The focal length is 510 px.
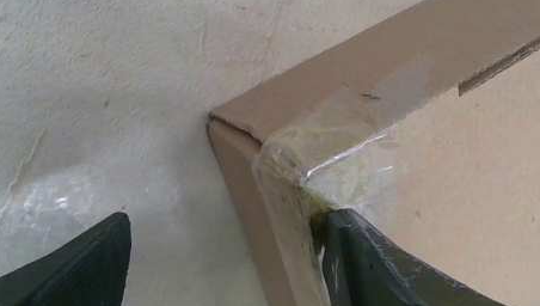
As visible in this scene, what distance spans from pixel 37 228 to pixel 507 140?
163 millimetres

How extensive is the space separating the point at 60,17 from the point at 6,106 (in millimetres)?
31

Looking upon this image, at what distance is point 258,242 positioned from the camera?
20.1 cm

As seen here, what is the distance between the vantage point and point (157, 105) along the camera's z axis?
0.576 ft

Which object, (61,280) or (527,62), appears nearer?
(61,280)

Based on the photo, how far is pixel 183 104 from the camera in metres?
0.181

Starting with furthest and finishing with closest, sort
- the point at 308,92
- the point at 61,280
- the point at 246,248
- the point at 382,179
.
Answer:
1. the point at 246,248
2. the point at 308,92
3. the point at 382,179
4. the point at 61,280

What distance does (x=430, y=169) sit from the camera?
0.538 ft

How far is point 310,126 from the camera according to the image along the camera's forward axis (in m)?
0.156

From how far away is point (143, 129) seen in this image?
0.577ft

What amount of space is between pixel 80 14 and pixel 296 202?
0.086 m

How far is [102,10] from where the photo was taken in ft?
0.510

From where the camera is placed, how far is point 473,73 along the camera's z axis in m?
0.163

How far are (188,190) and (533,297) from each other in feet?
0.518

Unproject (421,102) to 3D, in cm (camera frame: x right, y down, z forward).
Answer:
(4.6, -1.5, 15.5)

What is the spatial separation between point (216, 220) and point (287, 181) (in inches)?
2.72

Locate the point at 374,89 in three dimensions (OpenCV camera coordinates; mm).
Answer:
(34, -21, 169)

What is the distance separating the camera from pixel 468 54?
6.87 inches

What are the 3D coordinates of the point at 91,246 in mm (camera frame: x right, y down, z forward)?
(-39, 20, 112)

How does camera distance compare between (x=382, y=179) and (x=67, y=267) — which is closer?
(x=67, y=267)

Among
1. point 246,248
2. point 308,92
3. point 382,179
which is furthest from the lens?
point 246,248

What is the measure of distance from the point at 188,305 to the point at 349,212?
9.7 centimetres

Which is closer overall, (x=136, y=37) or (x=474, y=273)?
(x=136, y=37)
